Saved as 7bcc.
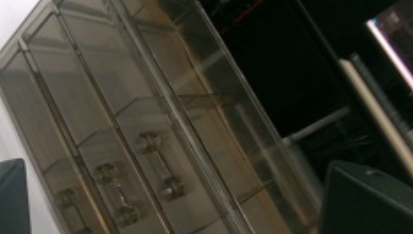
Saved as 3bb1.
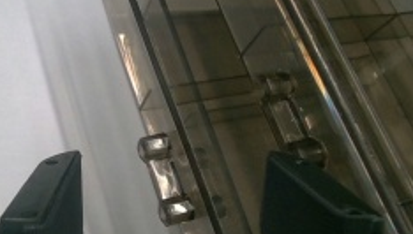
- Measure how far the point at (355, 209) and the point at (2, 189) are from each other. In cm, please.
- 14.9 cm
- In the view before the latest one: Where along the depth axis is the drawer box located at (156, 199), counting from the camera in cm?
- 18.7 cm
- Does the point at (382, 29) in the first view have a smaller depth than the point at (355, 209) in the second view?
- No
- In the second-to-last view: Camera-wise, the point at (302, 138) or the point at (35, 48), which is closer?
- The point at (35, 48)
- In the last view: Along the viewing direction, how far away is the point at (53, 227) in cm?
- 6.6 cm
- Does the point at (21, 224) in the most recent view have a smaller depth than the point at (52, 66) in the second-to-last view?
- Yes
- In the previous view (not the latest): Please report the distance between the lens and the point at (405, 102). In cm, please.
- 162.1 cm
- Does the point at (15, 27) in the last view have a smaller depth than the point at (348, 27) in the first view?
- Yes
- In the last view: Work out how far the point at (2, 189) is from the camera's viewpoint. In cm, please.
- 16.1 cm
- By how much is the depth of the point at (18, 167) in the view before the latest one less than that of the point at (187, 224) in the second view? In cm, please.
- 5.1 cm
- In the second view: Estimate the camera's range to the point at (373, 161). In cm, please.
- 11.3 cm
